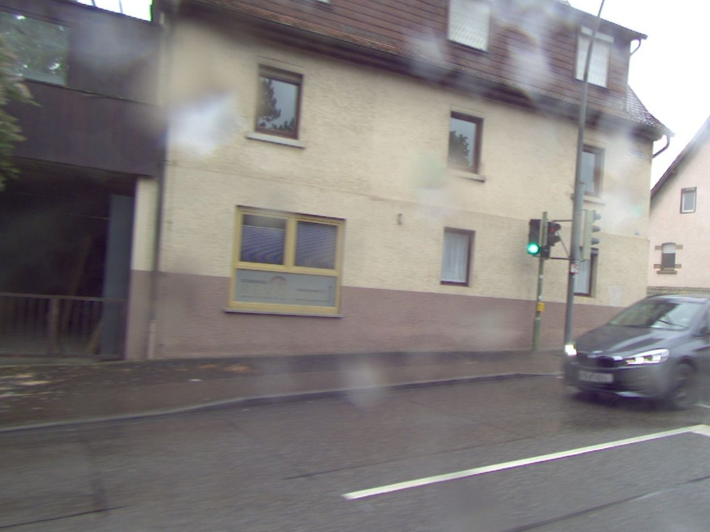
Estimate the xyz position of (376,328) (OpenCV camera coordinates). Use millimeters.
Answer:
(476, 1280, 12176)

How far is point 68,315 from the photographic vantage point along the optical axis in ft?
45.7

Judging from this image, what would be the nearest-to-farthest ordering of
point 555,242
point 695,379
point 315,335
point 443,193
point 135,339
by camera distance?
point 695,379 → point 135,339 → point 315,335 → point 443,193 → point 555,242

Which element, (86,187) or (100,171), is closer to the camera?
(100,171)

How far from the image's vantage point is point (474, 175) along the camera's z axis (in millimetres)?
12998

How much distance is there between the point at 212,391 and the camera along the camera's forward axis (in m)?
11.0

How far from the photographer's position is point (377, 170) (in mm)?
12210

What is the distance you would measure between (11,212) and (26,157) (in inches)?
327

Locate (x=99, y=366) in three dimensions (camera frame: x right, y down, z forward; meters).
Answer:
(-4.06, 1.56, 9.80)

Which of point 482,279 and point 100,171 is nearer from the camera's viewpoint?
point 100,171

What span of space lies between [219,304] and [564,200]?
27.9ft

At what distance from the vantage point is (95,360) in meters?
10.2

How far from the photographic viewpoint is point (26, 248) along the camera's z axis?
17934mm

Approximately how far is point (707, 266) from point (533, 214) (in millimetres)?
19852

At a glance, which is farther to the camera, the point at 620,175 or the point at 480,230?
the point at 620,175

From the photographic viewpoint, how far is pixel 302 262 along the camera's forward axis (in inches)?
464

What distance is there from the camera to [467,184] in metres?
12.9

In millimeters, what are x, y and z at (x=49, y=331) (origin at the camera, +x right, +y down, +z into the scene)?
(-6112, 1299, 12532)

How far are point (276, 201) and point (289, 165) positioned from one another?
726 mm

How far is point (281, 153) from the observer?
11.6 metres

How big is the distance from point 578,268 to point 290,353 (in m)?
7.77

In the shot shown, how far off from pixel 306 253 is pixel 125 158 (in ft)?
11.6

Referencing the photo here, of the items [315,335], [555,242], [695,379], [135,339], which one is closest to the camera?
[695,379]
